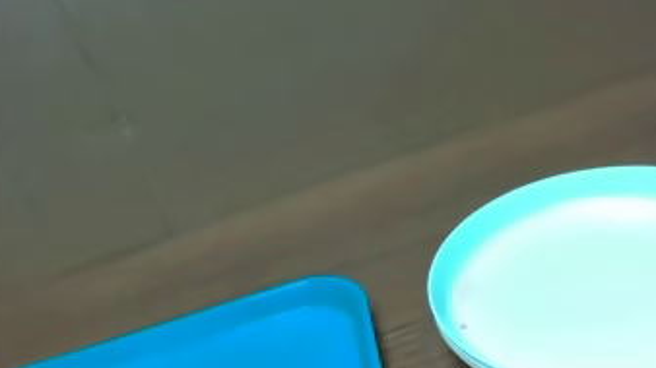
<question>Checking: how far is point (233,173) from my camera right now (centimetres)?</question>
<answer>Roughly 63.3 centimetres.</answer>
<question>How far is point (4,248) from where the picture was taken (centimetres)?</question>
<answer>Point (4,248) sits about 64.9 centimetres away.</answer>
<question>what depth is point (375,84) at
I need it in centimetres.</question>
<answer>Maybe 60.8 centimetres.</answer>
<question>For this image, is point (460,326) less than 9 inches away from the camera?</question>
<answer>No</answer>
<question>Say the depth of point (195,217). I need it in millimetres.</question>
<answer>Roughly 649 millimetres.</answer>
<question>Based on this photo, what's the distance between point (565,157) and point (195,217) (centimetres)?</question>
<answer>approx 35.9 centimetres</answer>
